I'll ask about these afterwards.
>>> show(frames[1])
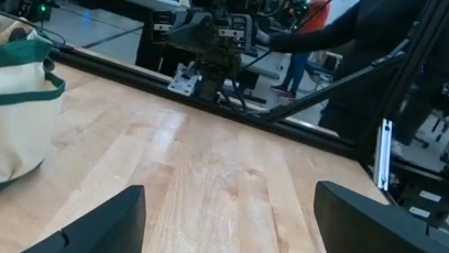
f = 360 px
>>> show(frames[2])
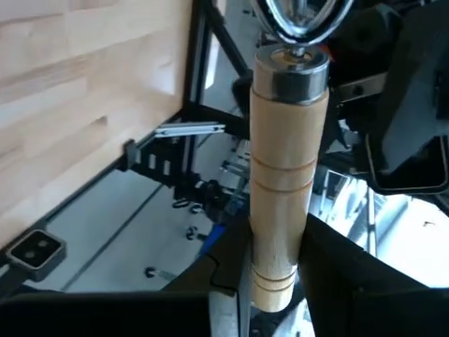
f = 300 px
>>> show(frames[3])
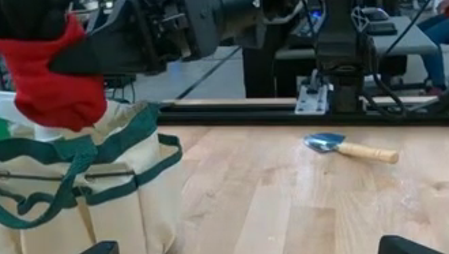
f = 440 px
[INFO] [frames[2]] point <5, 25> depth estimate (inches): 10.7
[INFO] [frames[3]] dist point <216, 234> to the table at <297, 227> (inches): 3.3
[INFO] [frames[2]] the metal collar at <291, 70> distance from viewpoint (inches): 2.3
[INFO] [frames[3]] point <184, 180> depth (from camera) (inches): 22.8
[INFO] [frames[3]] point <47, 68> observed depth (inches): 11.8
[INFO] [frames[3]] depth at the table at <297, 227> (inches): 17.7
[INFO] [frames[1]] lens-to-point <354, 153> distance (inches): 30.9
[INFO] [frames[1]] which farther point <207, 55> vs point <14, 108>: point <207, 55>
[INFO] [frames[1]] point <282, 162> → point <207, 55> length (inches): 10.7
